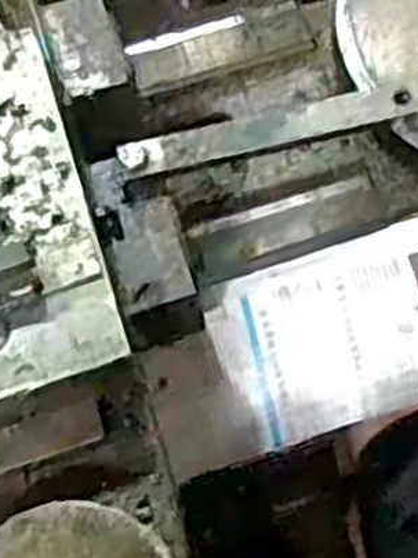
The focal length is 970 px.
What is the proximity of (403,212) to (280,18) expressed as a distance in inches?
5.28

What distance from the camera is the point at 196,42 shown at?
556 mm

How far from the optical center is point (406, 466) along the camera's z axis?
2.150ft

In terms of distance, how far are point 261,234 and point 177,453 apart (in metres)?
0.153

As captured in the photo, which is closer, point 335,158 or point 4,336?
point 4,336

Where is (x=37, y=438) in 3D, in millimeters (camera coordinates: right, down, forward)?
(-77, 71, 443)

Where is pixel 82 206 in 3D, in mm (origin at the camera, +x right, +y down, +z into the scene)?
(-58, -33, 440)

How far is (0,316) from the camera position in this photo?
16.58 inches

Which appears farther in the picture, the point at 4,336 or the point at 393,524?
the point at 393,524

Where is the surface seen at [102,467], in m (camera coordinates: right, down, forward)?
(-0.049, 0.086, 0.454)

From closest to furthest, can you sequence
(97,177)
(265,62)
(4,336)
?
(4,336) < (97,177) < (265,62)

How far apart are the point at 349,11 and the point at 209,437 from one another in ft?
0.865

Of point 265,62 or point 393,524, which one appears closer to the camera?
point 265,62

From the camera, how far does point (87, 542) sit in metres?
0.413

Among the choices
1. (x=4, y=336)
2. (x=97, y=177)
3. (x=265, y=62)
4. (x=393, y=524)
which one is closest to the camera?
(x=4, y=336)

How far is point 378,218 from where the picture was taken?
530mm

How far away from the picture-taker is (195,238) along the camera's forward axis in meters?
0.504

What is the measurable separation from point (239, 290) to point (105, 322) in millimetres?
183

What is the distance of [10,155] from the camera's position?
1.480 ft

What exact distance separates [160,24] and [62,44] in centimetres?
19.3

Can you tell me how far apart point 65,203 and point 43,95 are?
0.059m

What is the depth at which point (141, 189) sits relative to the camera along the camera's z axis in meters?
0.501

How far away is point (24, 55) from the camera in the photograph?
47.0cm
